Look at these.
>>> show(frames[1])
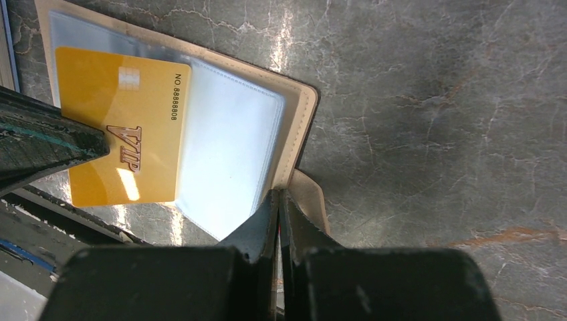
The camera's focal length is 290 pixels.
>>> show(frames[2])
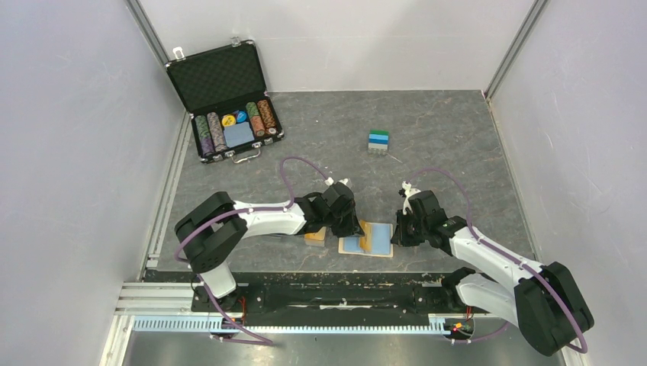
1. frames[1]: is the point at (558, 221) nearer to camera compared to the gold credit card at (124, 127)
yes
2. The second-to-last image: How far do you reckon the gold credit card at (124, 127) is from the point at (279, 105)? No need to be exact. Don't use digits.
eight centimetres
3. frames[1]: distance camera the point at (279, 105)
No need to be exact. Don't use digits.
thirteen centimetres
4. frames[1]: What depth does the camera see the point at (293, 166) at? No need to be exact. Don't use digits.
fourteen centimetres
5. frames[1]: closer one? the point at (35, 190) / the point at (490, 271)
the point at (490, 271)
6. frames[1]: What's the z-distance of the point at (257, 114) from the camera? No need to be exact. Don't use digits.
fourteen centimetres
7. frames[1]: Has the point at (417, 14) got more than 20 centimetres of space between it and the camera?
no
